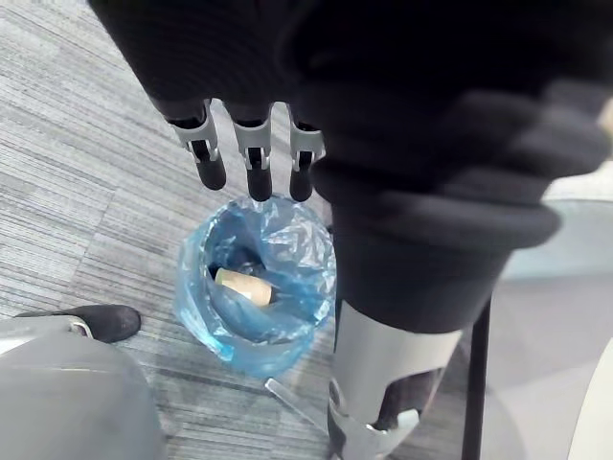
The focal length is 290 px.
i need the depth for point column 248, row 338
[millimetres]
367 millimetres.
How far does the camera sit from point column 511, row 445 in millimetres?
763 millimetres.
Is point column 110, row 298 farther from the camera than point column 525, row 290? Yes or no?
No.
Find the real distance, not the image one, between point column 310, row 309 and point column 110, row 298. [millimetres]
352 millimetres.
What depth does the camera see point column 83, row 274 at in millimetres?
488 millimetres.
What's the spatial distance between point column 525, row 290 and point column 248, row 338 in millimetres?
894 millimetres.
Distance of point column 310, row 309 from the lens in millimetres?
436 millimetres.
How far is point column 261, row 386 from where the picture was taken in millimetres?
600 millimetres.
